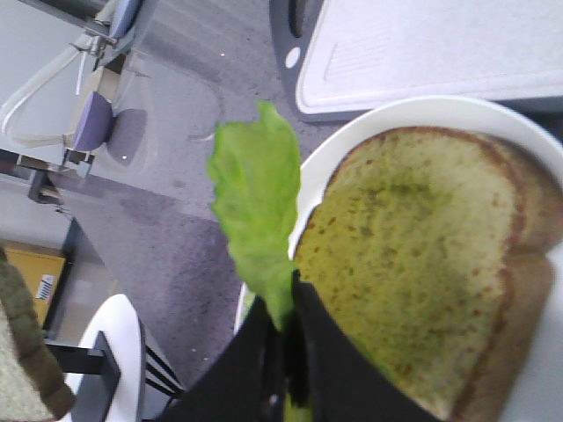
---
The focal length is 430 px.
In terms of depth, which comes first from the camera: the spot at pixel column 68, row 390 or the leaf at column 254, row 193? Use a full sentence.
Of the leaf at column 254, row 193 and the spot at pixel column 68, row 390, the one nearer the lens is the leaf at column 254, row 193.

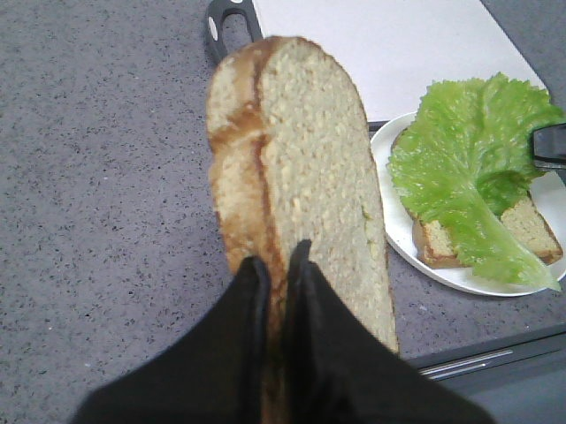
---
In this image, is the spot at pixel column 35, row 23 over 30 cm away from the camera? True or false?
true

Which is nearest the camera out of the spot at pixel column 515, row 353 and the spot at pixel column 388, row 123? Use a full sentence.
From the camera's viewpoint, the closer of the spot at pixel column 515, row 353 and the spot at pixel column 388, row 123 is the spot at pixel column 515, row 353.

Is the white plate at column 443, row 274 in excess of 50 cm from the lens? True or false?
false

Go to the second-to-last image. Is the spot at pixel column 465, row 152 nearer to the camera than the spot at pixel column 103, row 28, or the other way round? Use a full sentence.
Between the spot at pixel column 103, row 28 and the spot at pixel column 465, row 152, the one that comes first in depth is the spot at pixel column 465, row 152.

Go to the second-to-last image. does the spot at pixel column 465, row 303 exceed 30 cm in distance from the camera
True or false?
false

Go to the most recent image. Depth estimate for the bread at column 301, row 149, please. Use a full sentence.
Relative to the camera, the bread at column 301, row 149 sits at a depth of 13.6 cm.

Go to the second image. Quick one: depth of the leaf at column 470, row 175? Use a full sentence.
Measured from the camera, the leaf at column 470, row 175 is 34.2 cm away.

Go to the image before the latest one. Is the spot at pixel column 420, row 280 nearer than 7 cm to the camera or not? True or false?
false

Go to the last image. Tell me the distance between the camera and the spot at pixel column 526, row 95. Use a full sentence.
Measured from the camera, the spot at pixel column 526, row 95 is 34.4 cm away.

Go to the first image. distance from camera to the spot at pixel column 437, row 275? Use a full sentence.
The depth of the spot at pixel column 437, row 275 is 14.3 cm.

